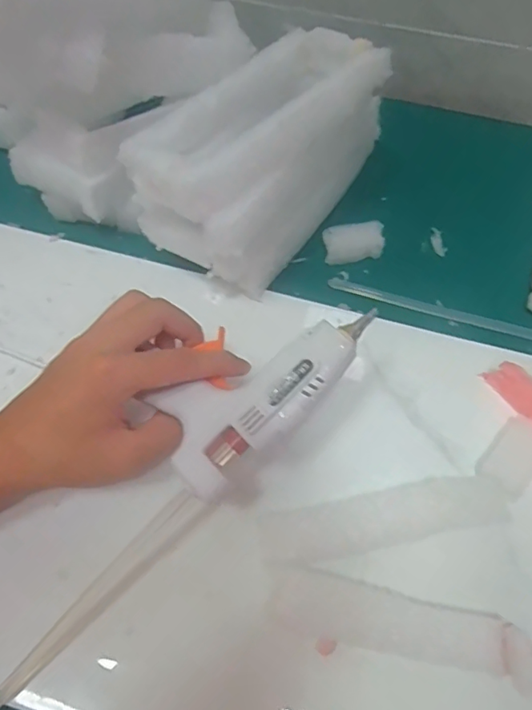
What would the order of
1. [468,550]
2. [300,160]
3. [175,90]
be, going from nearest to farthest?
[468,550] → [300,160] → [175,90]

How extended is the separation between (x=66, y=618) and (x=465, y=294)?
0.365 metres

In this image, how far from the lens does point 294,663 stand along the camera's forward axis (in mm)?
303

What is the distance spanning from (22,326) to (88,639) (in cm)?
22.3

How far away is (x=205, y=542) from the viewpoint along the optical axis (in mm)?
330

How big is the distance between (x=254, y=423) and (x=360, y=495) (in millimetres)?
104

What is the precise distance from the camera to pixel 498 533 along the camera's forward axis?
33.5 cm

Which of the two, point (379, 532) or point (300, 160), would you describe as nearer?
point (379, 532)

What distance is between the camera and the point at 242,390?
11.83 inches

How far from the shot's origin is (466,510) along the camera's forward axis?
1.111 ft

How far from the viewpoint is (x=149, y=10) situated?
37.2 centimetres

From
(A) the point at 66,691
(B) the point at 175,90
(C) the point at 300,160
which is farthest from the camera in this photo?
(B) the point at 175,90

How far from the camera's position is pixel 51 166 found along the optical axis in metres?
0.418

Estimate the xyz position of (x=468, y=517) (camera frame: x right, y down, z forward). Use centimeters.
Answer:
(12.7, 10.2, 33.8)

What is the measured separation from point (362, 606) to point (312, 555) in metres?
0.040

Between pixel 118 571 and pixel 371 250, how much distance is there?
0.304m

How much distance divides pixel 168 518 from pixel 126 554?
0.102ft

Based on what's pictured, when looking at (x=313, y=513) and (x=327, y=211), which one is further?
(x=327, y=211)

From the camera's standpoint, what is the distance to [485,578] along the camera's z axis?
0.324 m

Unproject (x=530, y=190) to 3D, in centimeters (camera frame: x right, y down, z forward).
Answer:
(24.6, -15.3, 50.3)

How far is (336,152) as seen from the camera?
41.0 cm

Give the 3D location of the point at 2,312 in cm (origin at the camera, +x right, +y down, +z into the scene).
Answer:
(-19.8, -3.2, 40.4)

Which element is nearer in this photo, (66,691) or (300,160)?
(66,691)
